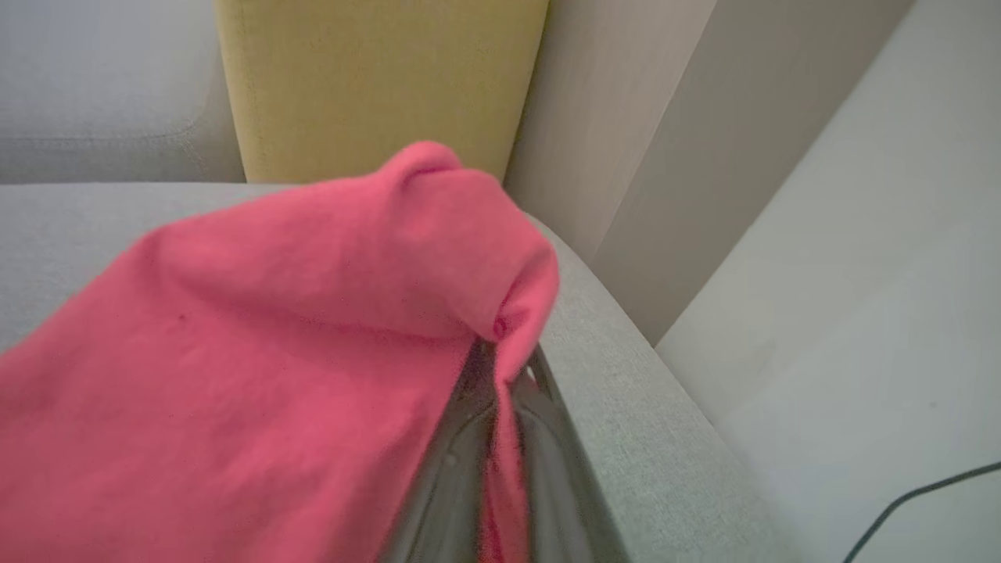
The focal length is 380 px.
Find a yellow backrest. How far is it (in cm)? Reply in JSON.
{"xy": [375, 78], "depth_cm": 36.2}
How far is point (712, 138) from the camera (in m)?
0.35
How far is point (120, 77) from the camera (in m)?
0.40
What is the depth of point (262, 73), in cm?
33.7
